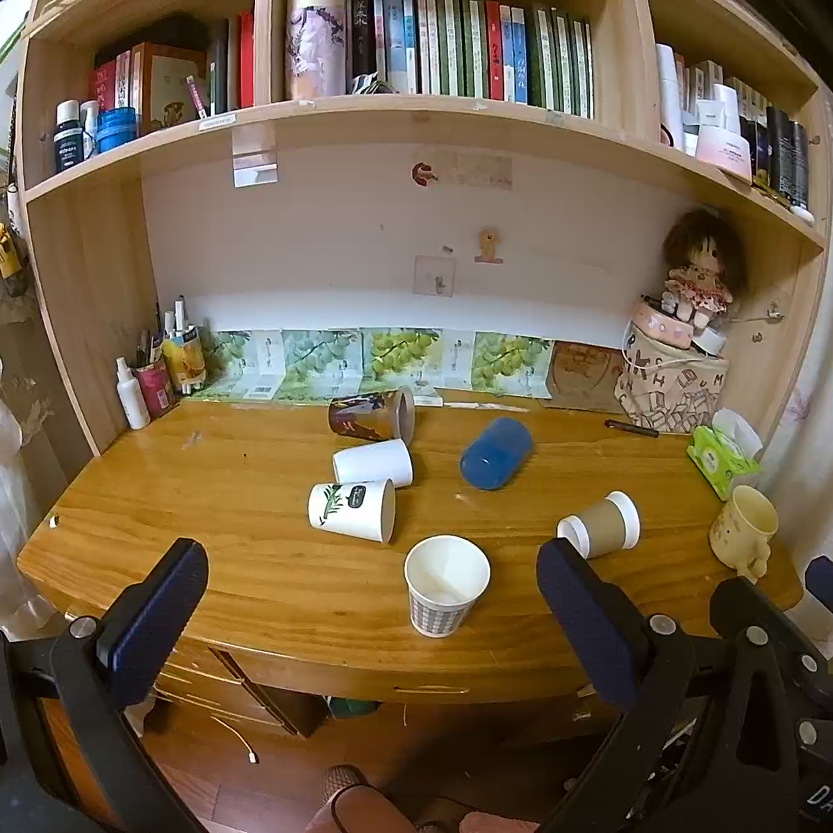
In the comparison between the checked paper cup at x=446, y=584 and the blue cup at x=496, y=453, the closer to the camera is the checked paper cup.
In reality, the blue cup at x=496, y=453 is 7 cm wide.
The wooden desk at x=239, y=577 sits 38 cm from the camera.
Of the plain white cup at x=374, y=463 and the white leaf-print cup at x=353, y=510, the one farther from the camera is the plain white cup.
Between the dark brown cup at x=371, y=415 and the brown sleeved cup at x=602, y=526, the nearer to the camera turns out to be the brown sleeved cup.
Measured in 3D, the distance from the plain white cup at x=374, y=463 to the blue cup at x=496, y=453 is 15 cm.
